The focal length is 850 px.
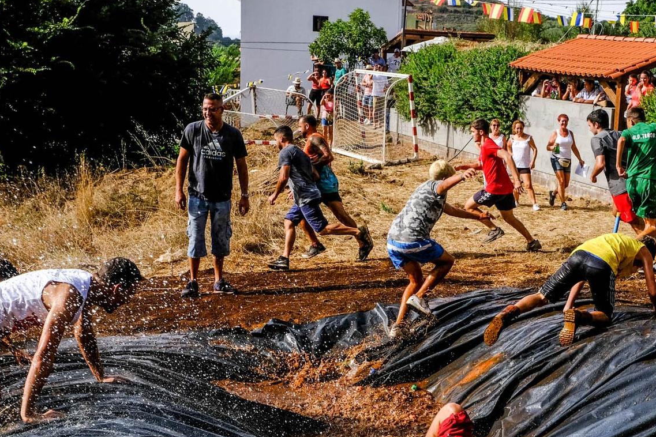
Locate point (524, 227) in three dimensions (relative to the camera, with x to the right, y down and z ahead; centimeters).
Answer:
(246, 11, 1046)

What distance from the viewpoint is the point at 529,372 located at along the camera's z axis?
6.09 meters

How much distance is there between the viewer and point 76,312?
468 cm

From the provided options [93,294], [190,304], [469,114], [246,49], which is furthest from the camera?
[246,49]

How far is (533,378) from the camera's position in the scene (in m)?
6.03

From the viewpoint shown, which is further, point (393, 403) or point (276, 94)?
point (276, 94)

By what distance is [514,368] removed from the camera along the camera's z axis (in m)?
6.25

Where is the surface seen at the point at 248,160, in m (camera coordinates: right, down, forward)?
(-1.61, -1.17, 17.61)

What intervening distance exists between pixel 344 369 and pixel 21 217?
26.1ft

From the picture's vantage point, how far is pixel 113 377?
5.62 metres

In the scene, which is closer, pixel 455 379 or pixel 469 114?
pixel 455 379

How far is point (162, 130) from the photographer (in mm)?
17843

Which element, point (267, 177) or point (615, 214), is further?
point (267, 177)

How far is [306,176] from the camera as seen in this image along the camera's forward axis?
31.3 feet

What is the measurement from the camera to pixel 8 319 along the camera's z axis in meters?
4.79

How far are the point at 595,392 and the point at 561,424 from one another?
0.31m

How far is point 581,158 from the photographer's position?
14.2 metres

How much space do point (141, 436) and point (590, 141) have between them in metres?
11.4

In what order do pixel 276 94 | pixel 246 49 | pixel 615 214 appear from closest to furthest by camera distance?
pixel 615 214, pixel 276 94, pixel 246 49

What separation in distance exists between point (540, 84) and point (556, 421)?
12.5 metres

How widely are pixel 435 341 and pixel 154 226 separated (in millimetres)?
6157

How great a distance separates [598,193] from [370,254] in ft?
17.2

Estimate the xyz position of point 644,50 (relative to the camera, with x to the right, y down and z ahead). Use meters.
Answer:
(5.94, -3.16, 15.65)
